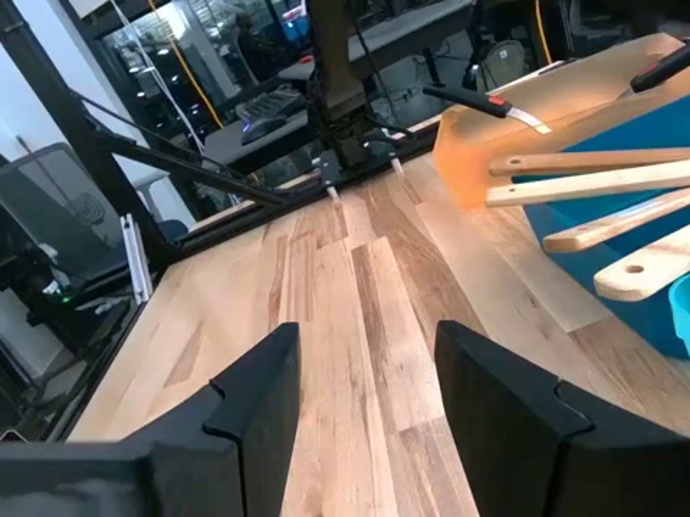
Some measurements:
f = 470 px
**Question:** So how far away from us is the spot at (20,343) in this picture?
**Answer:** 289.1 centimetres

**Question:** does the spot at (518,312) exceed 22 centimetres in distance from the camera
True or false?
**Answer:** true

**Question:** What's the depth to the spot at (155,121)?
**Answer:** 368.5 centimetres

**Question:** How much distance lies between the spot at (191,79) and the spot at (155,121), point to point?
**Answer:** 44.8 centimetres

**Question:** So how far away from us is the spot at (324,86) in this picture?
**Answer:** 65.6 centimetres

